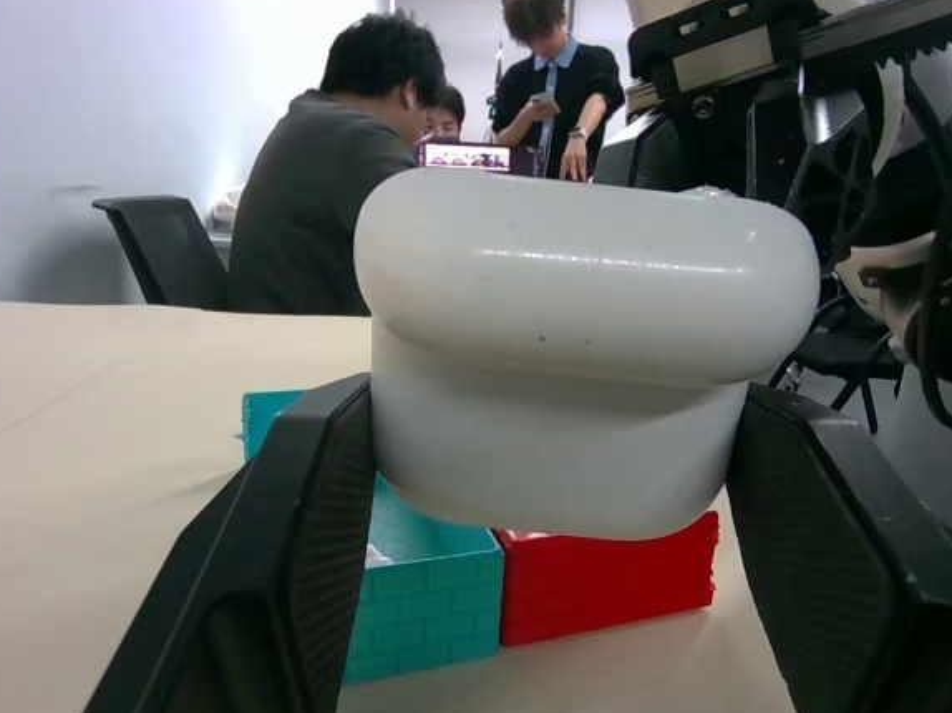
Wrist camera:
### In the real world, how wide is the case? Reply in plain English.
For the case, the width is 5cm.

